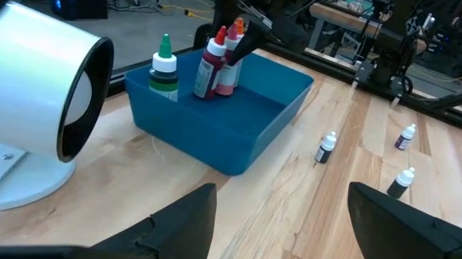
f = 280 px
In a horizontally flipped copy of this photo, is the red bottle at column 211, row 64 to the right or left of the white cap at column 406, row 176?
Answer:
right
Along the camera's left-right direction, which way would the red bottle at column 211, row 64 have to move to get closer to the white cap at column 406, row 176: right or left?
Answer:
right
